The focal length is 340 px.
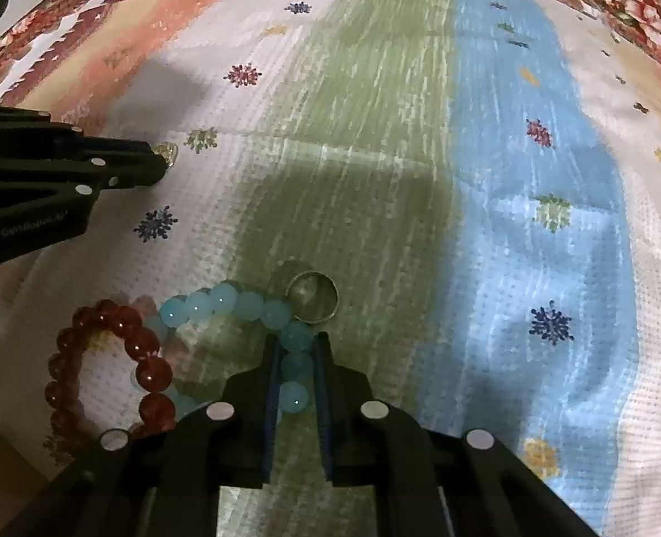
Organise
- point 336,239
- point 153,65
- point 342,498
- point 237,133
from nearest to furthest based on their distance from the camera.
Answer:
point 342,498 → point 336,239 → point 237,133 → point 153,65

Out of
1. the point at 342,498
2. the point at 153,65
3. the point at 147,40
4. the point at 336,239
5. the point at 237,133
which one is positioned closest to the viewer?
the point at 342,498

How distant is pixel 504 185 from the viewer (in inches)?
6.04

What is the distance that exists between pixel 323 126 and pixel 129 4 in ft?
1.216

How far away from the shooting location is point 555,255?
0.137 meters

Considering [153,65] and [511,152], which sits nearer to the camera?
[511,152]

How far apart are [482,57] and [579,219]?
5.66 inches

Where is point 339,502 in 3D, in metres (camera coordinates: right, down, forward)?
(0.005, 0.083, 0.102)

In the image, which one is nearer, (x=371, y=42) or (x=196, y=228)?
(x=196, y=228)

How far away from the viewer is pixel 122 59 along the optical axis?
0.693 feet

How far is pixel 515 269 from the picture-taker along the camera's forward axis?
136mm

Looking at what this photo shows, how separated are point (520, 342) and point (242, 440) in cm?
11.2

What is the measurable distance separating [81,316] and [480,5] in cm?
41.9

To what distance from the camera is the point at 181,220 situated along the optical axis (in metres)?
0.147

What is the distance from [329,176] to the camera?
0.155m

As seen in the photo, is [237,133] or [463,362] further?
[237,133]

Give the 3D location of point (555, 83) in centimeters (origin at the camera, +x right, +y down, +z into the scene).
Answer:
(17.9, -14.1, 19.5)

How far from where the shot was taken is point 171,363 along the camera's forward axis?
121mm

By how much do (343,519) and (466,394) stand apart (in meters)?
0.065

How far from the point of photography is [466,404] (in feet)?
0.377

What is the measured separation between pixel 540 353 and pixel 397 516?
105 millimetres

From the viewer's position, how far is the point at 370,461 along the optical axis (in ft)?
0.215

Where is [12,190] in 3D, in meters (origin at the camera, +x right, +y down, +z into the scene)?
(-0.102, -0.025, 0.072)
